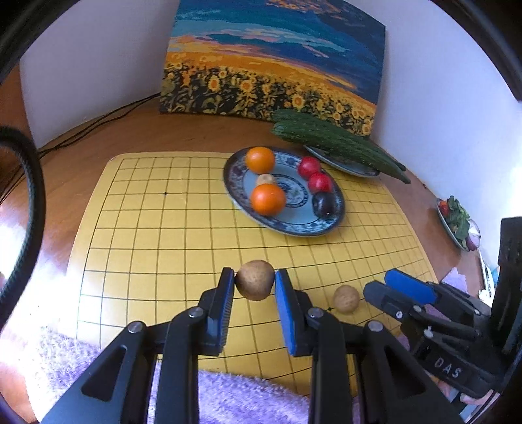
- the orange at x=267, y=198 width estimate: 3 cm
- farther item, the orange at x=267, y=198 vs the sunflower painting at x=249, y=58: the sunflower painting
